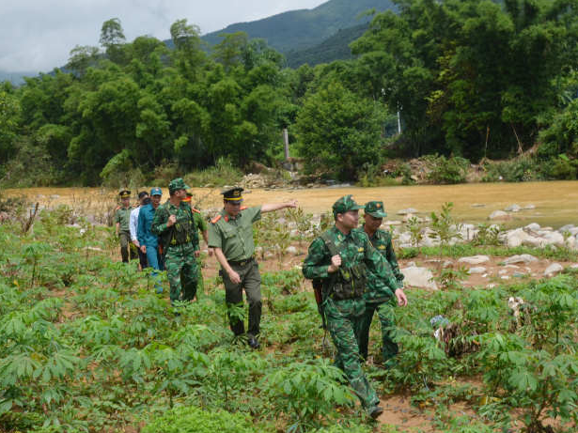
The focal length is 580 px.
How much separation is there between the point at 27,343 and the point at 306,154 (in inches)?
1037

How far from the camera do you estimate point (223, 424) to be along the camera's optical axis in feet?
12.1

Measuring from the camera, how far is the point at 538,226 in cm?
1262

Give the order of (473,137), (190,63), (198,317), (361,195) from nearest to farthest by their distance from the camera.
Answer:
(198,317) < (361,195) < (473,137) < (190,63)

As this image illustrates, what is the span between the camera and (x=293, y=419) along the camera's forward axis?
13.3 ft

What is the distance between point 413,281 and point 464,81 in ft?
71.8

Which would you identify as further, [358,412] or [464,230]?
[464,230]

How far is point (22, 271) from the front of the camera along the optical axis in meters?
7.66

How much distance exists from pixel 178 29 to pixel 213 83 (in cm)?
492

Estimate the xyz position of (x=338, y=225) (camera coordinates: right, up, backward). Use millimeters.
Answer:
(376, -68, -4501)

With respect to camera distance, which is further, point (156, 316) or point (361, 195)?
point (361, 195)

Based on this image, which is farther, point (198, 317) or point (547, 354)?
point (198, 317)

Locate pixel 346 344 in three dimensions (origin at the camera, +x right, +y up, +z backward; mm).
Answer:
(411, -925, -4323)

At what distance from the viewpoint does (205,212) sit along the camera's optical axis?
14.9 m

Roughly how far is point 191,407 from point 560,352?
8.98 ft

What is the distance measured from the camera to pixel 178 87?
106 feet

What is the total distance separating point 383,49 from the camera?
97.8 feet

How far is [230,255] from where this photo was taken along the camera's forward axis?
18.1ft

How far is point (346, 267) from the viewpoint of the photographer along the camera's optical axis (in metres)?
4.39

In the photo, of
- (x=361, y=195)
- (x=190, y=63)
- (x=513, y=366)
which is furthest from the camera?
(x=190, y=63)

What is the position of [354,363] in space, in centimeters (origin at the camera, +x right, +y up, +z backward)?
(47, -106, -429)

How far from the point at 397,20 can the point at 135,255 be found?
24.0 metres

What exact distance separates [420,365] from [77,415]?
260 cm
